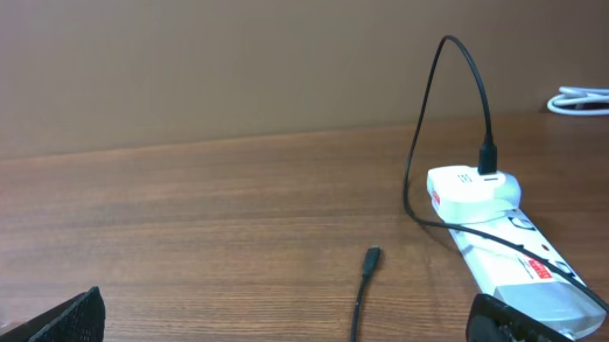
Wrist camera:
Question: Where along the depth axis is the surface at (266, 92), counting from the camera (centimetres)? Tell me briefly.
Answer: Around 59 cm.

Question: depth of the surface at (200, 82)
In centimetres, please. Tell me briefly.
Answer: 59 cm from the camera.

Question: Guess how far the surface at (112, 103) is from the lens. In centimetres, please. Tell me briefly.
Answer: Maybe 61 cm.

